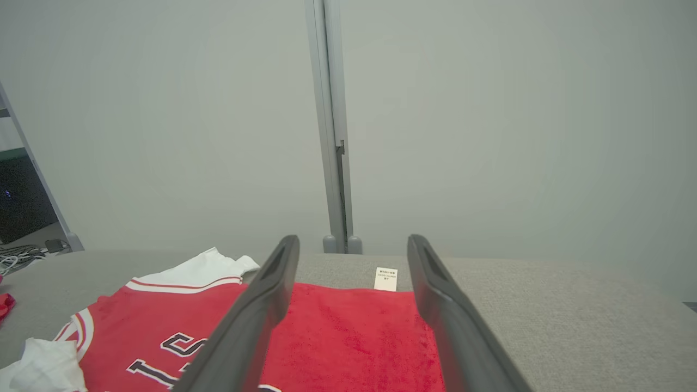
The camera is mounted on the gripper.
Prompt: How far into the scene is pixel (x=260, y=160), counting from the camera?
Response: 702 millimetres

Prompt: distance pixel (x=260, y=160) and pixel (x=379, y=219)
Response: 349 millimetres

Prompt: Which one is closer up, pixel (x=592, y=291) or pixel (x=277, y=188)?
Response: pixel (x=592, y=291)

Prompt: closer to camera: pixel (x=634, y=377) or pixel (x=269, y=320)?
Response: pixel (x=269, y=320)

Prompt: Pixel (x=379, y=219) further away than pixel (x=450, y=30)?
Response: yep

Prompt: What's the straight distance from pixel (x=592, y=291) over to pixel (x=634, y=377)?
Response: 130 millimetres

